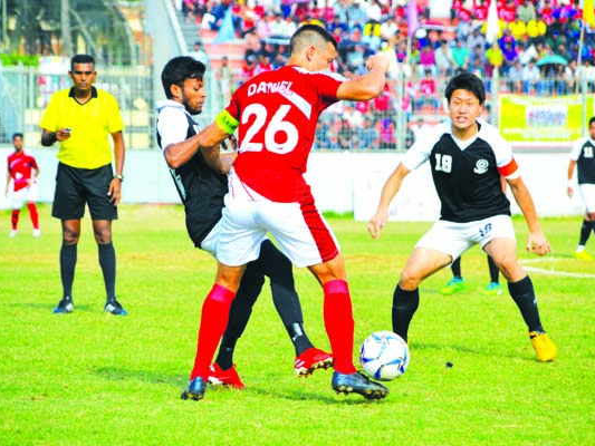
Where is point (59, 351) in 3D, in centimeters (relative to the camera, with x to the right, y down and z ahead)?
(-197, 107, 1574)

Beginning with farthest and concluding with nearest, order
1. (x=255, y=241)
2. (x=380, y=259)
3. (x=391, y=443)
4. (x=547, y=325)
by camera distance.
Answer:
(x=380, y=259), (x=547, y=325), (x=255, y=241), (x=391, y=443)

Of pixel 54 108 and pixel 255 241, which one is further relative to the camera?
pixel 54 108

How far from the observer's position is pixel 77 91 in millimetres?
20109

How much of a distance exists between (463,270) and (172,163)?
16.2 meters

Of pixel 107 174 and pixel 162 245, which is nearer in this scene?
pixel 107 174

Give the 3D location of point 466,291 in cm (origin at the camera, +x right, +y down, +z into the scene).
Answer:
(210, 85, 2369)

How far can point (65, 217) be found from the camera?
65.0 ft

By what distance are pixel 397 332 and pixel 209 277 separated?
430 inches

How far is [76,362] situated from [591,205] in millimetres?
18767

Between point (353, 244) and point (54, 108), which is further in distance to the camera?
point (353, 244)

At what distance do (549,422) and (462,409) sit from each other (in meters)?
0.74

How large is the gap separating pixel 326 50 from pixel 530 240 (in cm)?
371

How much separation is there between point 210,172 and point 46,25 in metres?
43.3

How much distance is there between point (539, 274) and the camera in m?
26.9

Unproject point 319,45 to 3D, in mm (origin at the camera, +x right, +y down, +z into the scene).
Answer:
(140, -1117, 11952)

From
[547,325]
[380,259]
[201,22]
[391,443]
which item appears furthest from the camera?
[201,22]

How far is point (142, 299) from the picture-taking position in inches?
866

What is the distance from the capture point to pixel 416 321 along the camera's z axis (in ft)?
62.9

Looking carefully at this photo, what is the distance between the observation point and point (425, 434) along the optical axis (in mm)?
10806

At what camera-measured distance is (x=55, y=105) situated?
66.0ft

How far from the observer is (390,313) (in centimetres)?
1997

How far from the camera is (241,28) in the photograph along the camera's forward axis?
5616 centimetres
